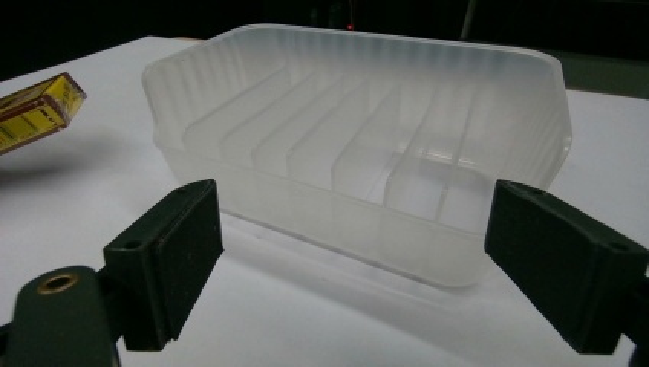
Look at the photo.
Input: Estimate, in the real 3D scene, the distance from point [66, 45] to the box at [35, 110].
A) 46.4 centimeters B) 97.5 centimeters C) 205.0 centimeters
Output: B
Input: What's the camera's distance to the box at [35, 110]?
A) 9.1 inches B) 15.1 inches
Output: A
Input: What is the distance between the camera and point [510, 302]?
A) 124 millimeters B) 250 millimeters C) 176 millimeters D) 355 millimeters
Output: C
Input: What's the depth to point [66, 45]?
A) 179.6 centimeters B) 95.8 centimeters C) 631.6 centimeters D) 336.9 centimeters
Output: B
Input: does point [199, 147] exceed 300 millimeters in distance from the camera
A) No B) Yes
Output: A
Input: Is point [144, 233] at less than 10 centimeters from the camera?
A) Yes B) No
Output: A
